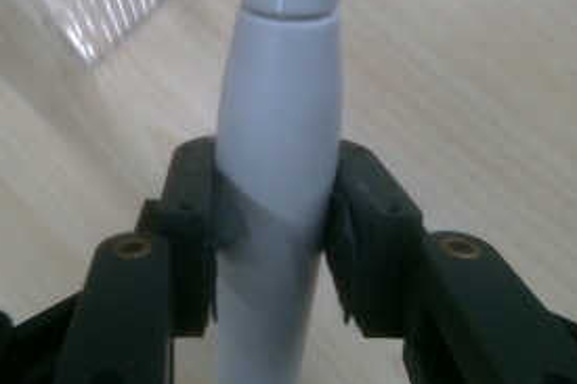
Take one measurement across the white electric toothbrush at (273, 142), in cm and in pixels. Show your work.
Physical size ~ 2.3 cm
Edges: (217, 142), (338, 143)
Size in the image = sqrt((338 - 217)**2 + (143 - 142)**2) = 121 px
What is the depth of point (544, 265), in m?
0.203
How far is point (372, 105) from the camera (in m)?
0.221
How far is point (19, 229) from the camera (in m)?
0.207
